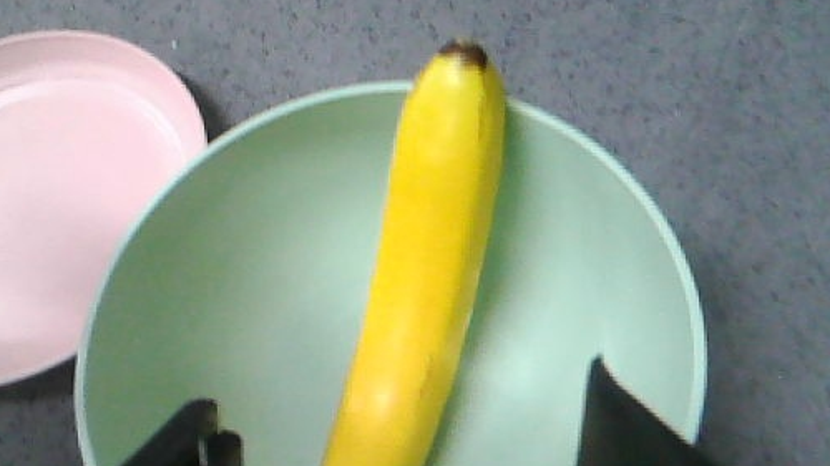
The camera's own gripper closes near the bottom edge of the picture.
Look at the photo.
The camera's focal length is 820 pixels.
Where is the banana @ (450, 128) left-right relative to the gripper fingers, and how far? 16 mm to the right.
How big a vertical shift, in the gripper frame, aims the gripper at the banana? 8 mm up.
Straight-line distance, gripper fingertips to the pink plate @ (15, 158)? 374 mm.
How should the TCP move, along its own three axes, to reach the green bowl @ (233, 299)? 67 mm to the left / 70 mm down / 199 mm forward.
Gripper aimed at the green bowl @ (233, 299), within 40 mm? No.
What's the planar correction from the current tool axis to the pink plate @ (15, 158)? 199 mm to the left / 44 mm down.
